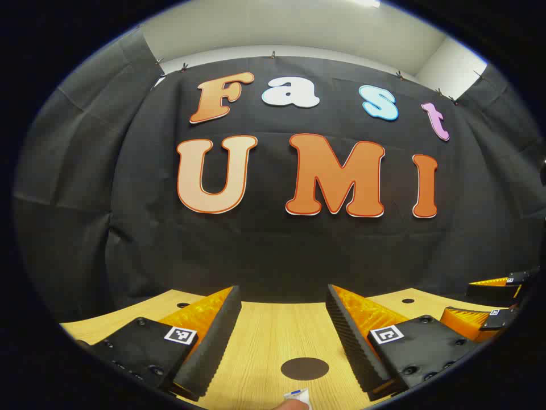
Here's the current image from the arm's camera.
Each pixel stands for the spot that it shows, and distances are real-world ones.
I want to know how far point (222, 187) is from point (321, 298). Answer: I get 22in.
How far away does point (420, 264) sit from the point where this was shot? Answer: Depth: 22in.
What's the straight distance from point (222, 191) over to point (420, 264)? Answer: They're about 34in apart.
